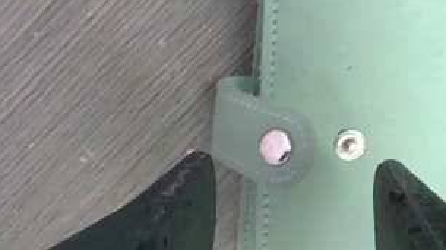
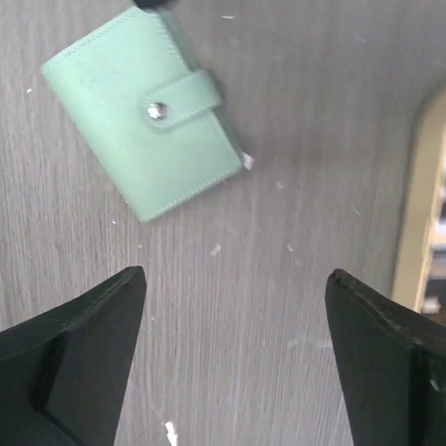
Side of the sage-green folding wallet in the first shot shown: right.
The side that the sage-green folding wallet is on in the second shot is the left.
